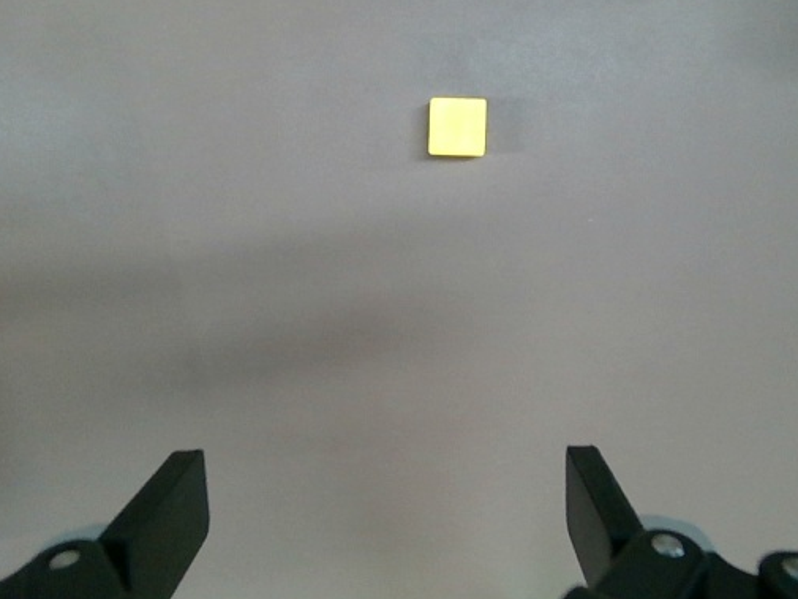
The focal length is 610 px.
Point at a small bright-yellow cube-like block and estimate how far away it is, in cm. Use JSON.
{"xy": [457, 119], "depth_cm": 54.6}
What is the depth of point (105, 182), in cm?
59.4
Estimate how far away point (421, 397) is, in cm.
62.2
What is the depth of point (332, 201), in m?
0.593
